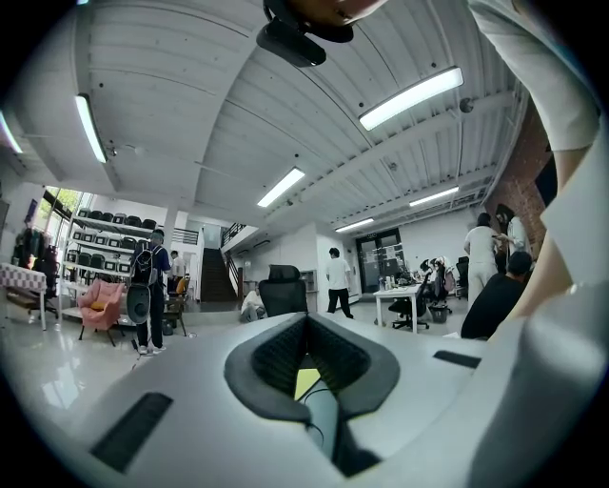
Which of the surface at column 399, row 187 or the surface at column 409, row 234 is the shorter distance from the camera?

The surface at column 399, row 187

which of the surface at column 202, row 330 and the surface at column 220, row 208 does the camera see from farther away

The surface at column 220, row 208

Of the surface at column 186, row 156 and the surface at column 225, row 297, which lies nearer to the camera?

The surface at column 186, row 156

